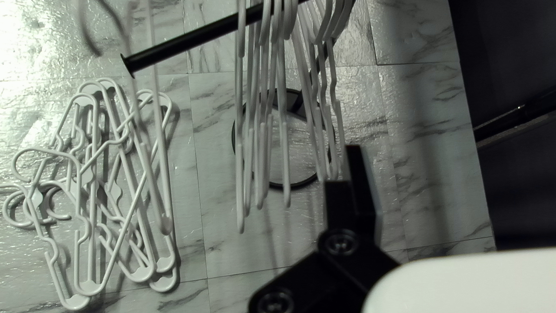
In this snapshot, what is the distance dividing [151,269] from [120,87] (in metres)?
0.265

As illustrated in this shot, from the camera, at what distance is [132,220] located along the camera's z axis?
606 millimetres

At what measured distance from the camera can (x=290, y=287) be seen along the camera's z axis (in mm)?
97

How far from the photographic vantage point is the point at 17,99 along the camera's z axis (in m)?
0.613

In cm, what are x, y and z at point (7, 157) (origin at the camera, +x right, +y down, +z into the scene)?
(-36.2, 0.1, 59.7)

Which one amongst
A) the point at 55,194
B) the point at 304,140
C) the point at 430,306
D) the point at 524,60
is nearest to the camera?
the point at 430,306

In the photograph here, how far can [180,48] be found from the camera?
1.029ft

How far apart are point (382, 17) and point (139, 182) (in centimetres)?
48.4

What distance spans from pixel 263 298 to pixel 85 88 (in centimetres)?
61.1

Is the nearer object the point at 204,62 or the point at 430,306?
the point at 430,306

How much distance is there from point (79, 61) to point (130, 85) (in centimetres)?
7.7

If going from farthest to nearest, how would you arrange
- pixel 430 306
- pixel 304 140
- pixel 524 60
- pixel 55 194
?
pixel 524 60 → pixel 304 140 → pixel 55 194 → pixel 430 306

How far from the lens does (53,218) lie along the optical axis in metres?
0.587

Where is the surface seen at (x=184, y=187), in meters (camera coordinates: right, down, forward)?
(-0.134, 0.046, 0.626)

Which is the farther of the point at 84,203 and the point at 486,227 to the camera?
the point at 486,227

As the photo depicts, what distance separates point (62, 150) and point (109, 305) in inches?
8.70

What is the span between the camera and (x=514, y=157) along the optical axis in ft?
2.545

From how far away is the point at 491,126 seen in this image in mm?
845

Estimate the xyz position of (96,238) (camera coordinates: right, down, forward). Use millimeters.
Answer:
(-245, 112, 593)

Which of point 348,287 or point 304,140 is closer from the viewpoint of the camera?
point 348,287

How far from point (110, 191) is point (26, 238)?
118 mm

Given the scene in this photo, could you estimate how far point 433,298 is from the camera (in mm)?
68

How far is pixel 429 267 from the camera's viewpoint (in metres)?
0.074
